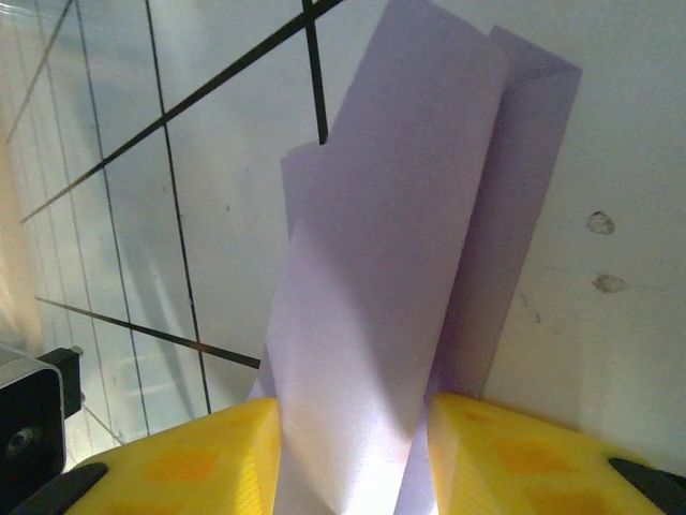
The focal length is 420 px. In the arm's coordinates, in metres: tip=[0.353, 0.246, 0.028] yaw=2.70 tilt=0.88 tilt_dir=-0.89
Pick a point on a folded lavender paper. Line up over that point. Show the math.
Folded lavender paper: pixel (375, 268)
Going straight down, the gripper lands at: (352, 418)
Offset right in the image ~ 0.008 m
Offset up in the image ~ 0.034 m
Image right, in the arm's axes = (cos(yaw), sin(yaw)) = (cos(2.70), sin(2.70)) = (-0.904, 0.427)
Image up, in the arm's axes = (-sin(yaw), cos(yaw)) = (-0.427, -0.904)
Move = offset right * image right + offset up * image up = 0.008 * (-0.904, 0.427) + 0.034 * (-0.427, -0.904) = (-0.022, -0.027) m
New position = tip + move = (0.353, 0.246) + (-0.022, -0.027) = (0.331, 0.219) m
Distance to move = sqrt((-0.022)**2 + (-0.027)**2) = 0.035 m
Lined up already (within 0.02 m)? 0.035 >= 0.02, so no
